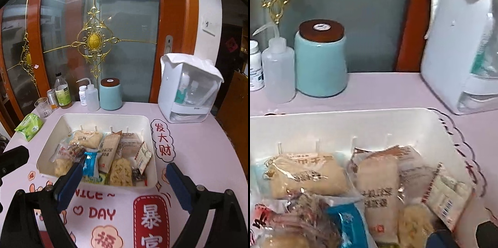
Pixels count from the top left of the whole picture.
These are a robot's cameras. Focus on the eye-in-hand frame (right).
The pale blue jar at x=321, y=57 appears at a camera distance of 49.0 cm.
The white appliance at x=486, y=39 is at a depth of 49.6 cm.
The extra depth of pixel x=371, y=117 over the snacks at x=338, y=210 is 10.0 cm.
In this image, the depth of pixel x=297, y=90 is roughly 54.5 cm.
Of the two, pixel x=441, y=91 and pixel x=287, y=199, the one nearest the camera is pixel x=287, y=199.
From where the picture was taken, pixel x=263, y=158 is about 40.6 cm away.
